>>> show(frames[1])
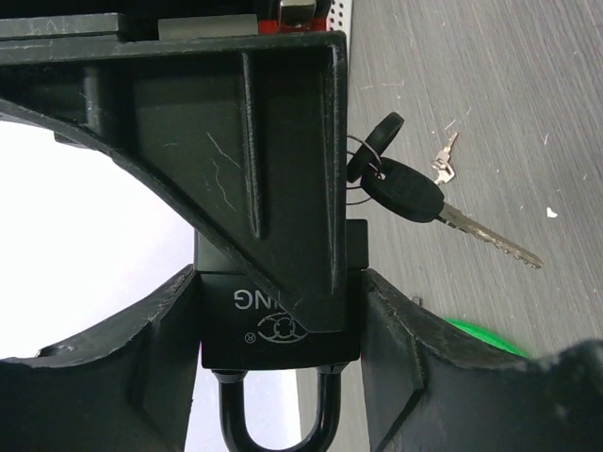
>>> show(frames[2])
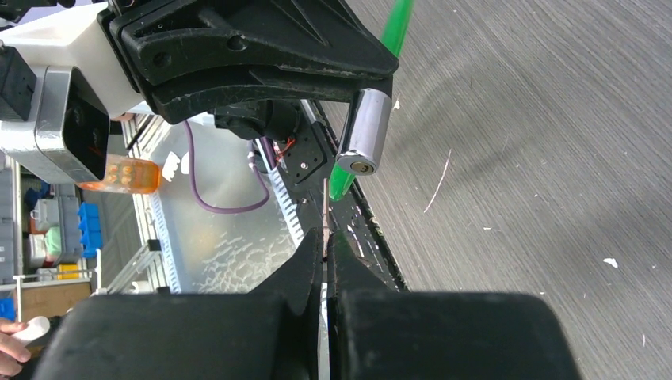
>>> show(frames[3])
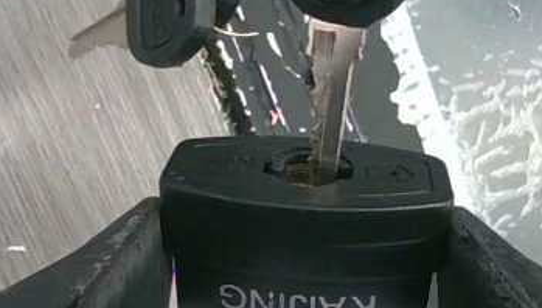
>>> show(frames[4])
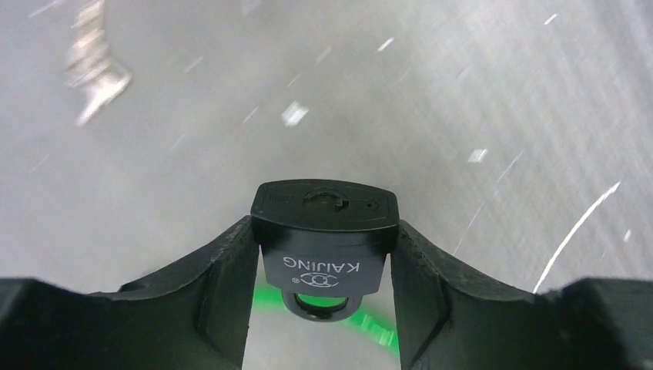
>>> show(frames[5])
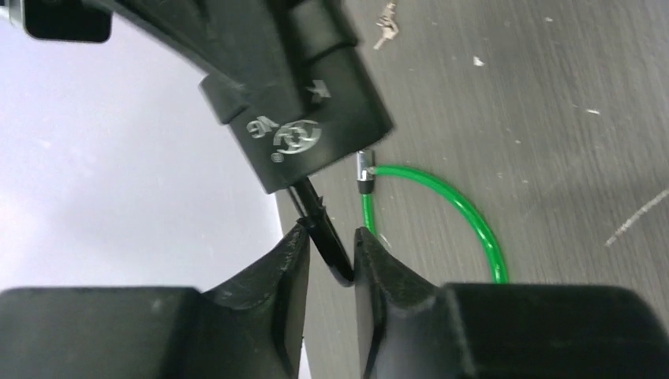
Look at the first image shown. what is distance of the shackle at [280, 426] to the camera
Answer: Roughly 70.8 centimeters.
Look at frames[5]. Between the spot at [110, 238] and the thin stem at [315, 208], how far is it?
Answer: I'd say 60.4 centimeters.
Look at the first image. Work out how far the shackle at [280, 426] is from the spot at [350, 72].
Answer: It comes to 60.7 centimeters.
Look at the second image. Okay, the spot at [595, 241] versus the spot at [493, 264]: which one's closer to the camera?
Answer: Pretty sure it's the spot at [595, 241].
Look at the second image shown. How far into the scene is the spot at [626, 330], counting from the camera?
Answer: I'd say 28.8 centimeters.
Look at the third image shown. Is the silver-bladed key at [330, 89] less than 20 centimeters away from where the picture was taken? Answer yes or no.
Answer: yes
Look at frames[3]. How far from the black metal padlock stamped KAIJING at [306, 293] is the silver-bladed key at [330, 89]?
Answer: Looks like 3.9 centimeters.
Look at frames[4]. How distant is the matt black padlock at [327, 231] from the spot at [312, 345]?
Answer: About 16.8 centimeters.
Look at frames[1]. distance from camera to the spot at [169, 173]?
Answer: Estimated at 10.7 centimeters.
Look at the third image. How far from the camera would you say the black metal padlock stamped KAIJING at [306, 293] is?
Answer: About 12.7 centimeters.
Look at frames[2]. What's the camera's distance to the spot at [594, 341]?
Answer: It's roughly 30.0 centimeters from the lens.
